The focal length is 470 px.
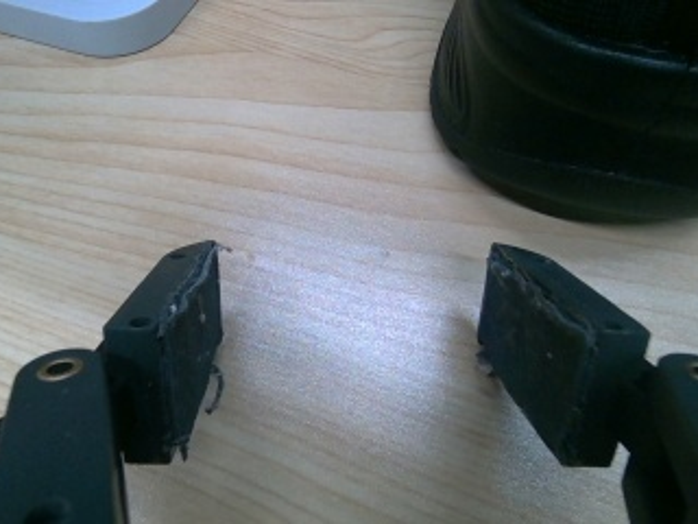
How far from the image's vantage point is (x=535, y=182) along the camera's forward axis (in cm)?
12.1

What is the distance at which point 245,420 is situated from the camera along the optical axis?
0.10m

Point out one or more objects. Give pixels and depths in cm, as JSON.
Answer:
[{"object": "rack", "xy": [73, 25], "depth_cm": 14.1}]

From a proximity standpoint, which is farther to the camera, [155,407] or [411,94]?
[411,94]

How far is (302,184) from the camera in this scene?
0.422 feet

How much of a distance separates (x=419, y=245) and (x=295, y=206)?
1.33 inches

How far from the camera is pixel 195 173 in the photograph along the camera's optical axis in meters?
0.13

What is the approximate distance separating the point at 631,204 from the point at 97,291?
0.431 ft

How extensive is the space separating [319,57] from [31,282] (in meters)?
0.11

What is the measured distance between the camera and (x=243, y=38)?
0.16 meters

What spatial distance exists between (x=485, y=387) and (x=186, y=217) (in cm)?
8.3

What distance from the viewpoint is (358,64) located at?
6.03 inches

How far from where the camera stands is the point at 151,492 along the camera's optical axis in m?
0.09

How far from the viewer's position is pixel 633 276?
123mm

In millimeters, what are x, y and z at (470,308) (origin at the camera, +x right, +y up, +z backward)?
(28, -11, -115)

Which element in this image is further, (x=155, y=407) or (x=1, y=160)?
(x=1, y=160)

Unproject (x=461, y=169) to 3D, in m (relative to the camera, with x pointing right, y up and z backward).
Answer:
(0.031, 0.026, -0.135)

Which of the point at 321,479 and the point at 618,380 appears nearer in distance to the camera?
the point at 618,380
